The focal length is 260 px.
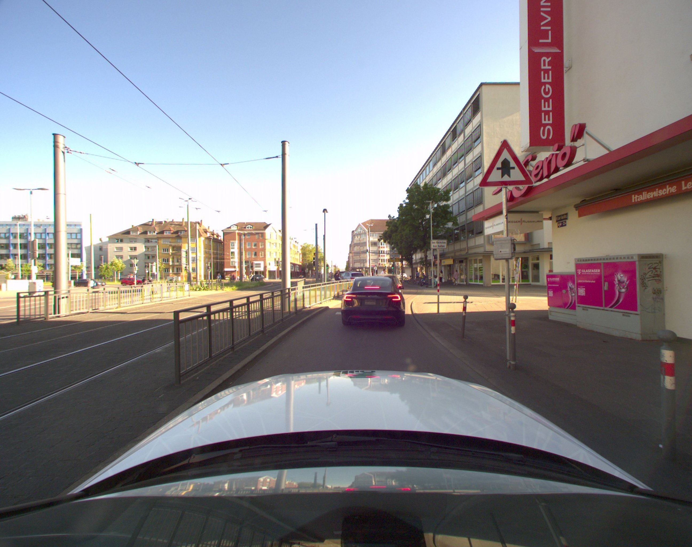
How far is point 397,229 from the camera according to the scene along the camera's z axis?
1379 inches

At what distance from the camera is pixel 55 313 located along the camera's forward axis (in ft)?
28.7

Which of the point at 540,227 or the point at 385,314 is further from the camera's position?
the point at 540,227

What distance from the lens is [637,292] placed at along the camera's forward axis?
5233 millimetres

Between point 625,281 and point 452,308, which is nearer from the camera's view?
point 625,281

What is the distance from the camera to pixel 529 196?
6.63 m

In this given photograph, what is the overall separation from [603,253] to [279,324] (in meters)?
8.48

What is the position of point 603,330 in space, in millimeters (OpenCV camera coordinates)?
(5764, 1325, 5910)

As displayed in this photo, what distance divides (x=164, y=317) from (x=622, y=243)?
1311 centimetres

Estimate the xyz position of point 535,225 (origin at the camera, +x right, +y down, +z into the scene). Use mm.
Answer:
(5779, -1428, 8111)

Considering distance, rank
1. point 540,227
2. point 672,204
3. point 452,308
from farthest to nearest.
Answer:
point 452,308, point 540,227, point 672,204

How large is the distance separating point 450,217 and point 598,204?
21774mm

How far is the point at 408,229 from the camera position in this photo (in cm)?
2814

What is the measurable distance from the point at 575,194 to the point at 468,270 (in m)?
23.7

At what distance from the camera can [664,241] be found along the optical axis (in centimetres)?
517

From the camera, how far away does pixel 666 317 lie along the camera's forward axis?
5.17m

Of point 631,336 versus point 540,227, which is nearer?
point 631,336

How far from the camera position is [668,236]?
5.11 m

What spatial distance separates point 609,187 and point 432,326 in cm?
515

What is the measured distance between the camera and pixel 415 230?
2946 centimetres

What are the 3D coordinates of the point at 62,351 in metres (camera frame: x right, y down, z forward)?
(-5.61, 1.52, 5.03)

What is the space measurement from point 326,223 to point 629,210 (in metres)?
10.5

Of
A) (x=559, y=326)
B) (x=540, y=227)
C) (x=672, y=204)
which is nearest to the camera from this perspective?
(x=672, y=204)
